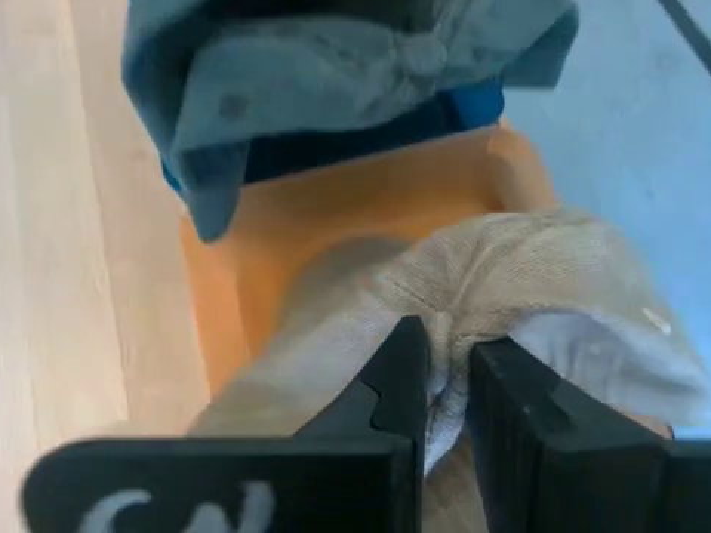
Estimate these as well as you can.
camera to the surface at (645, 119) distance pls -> I'd say 1202 millimeters.
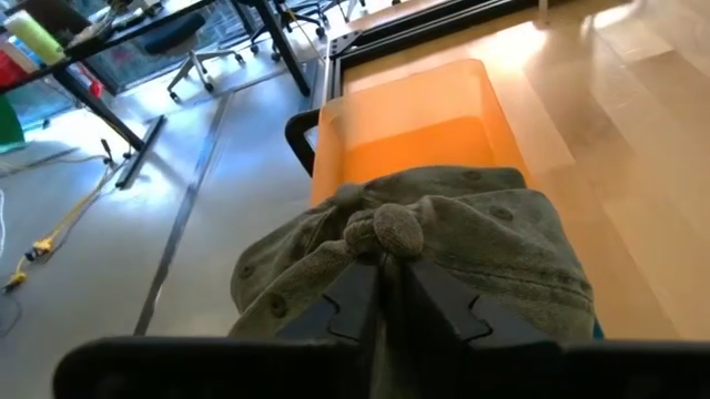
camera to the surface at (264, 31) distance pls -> I'd say 3049 millimeters.
